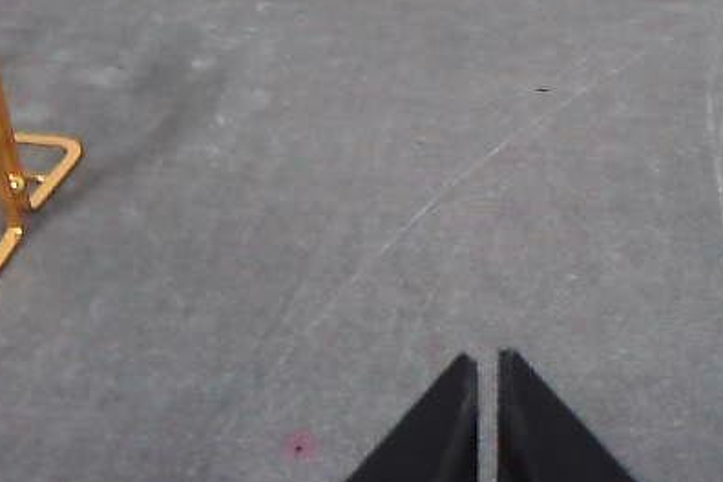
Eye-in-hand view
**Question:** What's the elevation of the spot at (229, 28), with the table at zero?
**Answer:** ~0.0 inches

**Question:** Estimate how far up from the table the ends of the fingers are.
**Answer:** ~4.6 inches

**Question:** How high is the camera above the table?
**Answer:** ~8.3 inches

